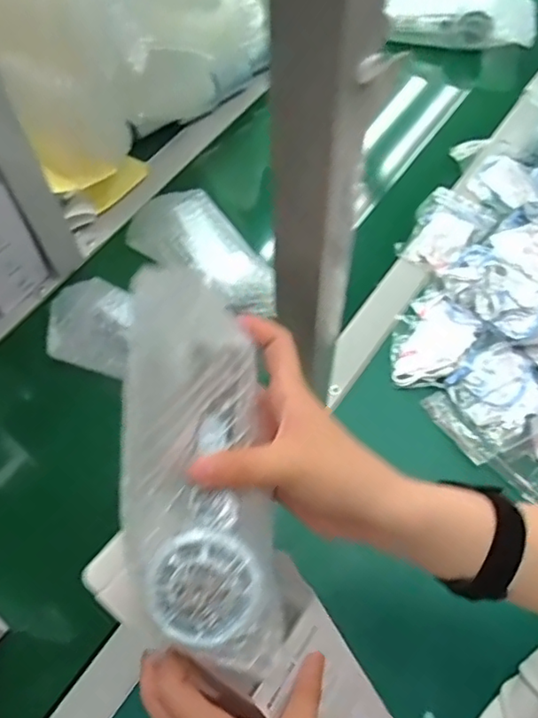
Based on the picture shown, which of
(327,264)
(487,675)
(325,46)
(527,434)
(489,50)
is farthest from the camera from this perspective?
(489,50)

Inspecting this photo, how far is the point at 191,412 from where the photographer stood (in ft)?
0.903

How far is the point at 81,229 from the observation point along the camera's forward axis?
0.717 metres

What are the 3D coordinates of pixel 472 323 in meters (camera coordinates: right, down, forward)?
(0.222, -0.037, 0.634)

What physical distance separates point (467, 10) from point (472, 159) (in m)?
0.260

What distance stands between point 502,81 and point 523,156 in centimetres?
19.9

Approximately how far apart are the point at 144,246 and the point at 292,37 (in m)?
0.460

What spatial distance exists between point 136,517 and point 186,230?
472 mm

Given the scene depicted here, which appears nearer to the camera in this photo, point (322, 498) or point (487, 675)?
point (322, 498)

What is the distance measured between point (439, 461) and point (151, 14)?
1.820 feet

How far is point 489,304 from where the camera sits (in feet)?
2.068

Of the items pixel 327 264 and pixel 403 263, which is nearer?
pixel 327 264

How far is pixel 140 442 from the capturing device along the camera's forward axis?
0.847 feet

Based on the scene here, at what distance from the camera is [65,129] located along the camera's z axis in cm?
66.4

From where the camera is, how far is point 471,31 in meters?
0.871

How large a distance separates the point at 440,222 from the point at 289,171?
445mm

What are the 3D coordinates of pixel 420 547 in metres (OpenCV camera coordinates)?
(0.082, 0.103, 0.310)

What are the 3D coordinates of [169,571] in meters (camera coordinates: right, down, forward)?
(-0.049, 0.105, 0.284)

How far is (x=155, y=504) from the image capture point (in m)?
0.272

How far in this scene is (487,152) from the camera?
76.4cm

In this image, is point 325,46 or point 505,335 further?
point 505,335

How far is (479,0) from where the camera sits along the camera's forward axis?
2.793 feet

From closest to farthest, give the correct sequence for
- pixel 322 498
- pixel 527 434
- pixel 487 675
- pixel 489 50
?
pixel 322 498 < pixel 487 675 < pixel 527 434 < pixel 489 50
